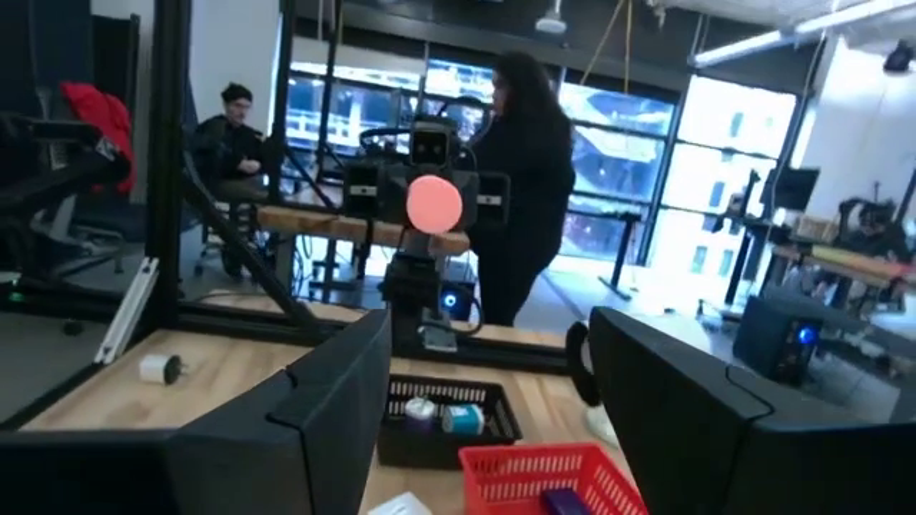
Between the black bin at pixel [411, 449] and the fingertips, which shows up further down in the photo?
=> the black bin at pixel [411, 449]
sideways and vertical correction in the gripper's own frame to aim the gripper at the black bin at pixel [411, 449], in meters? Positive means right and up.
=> -0.055, -0.289
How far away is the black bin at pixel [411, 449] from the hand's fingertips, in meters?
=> 0.398
